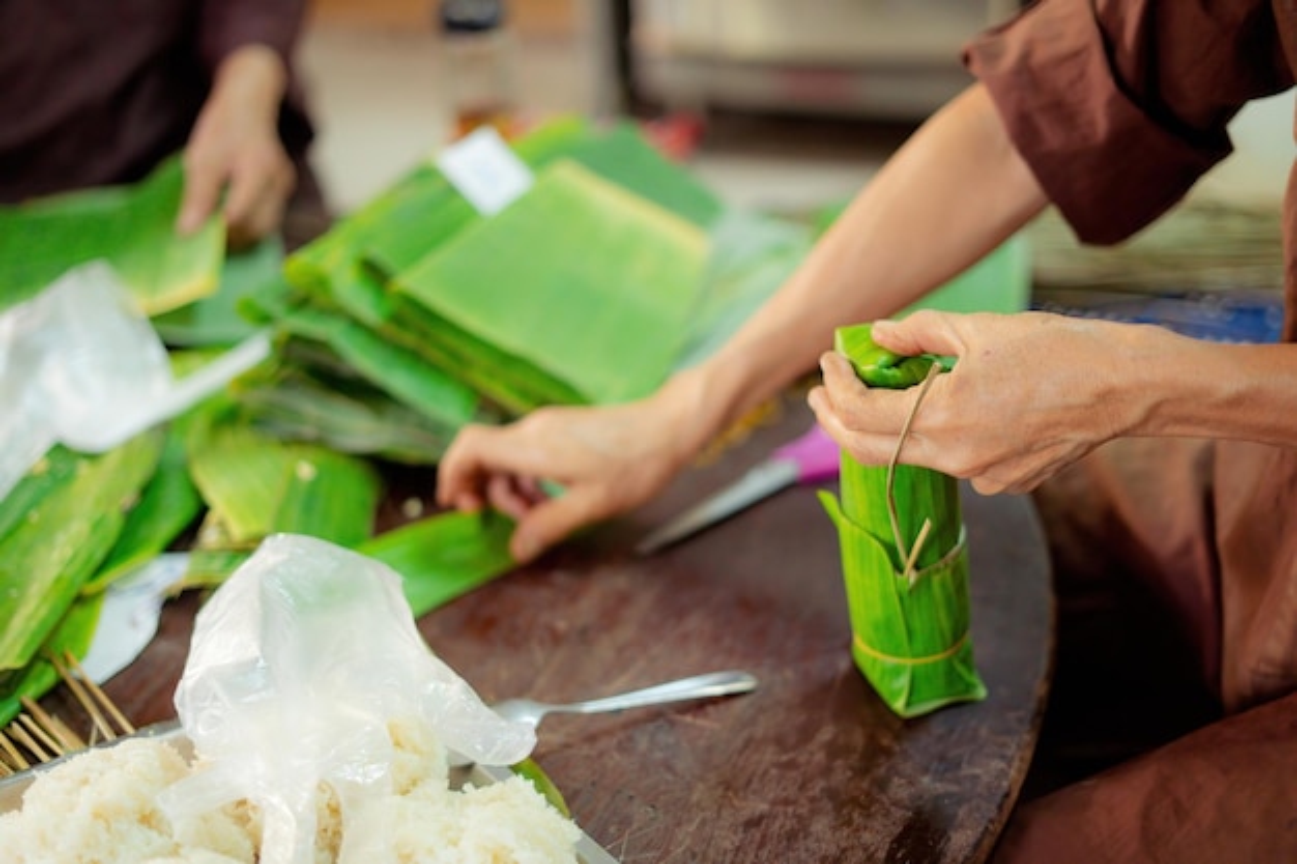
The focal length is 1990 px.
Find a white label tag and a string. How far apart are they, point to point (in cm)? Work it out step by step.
White label tag: at (485, 170), depth ≈ 156.4 cm
String: at (891, 483), depth ≈ 107.4 cm
Offset in the image plane ≈ 34.9 cm
Depth offset = 156.4 − 107.4 = 49.0 cm
Distance = √(offset in the image plane² + depth offset²) = √(34.9² + 49.0²) = 60.2 cm
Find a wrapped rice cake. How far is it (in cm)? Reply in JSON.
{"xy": [904, 558], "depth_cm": 109.5}
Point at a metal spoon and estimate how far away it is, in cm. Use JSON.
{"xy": [632, 697], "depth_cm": 114.4}
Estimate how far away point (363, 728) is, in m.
0.994
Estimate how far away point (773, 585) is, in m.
1.236
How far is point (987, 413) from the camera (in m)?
1.050
